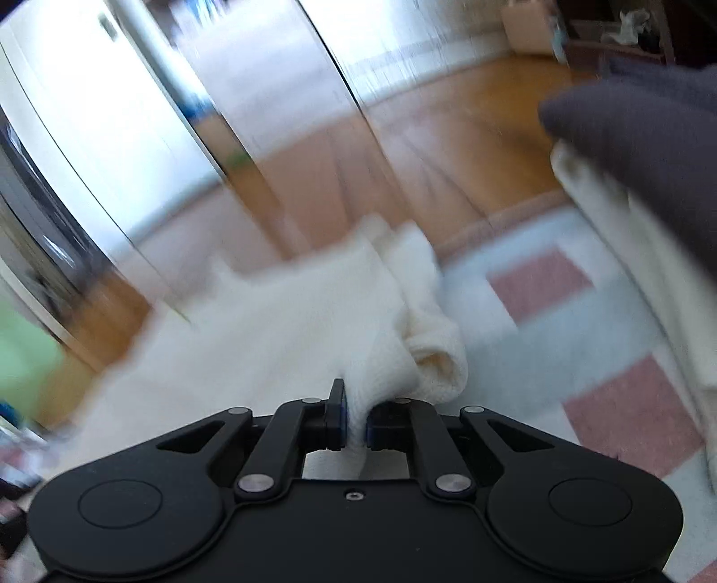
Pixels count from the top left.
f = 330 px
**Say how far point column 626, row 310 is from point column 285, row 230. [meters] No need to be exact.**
approximately 0.45 meters

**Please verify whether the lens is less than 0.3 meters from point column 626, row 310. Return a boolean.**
true

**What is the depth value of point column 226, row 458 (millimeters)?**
approximately 70 millimeters

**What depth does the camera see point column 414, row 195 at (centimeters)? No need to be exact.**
approximately 39 centimeters

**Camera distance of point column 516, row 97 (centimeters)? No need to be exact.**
approximately 52 centimeters

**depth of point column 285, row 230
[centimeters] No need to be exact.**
approximately 50 centimeters

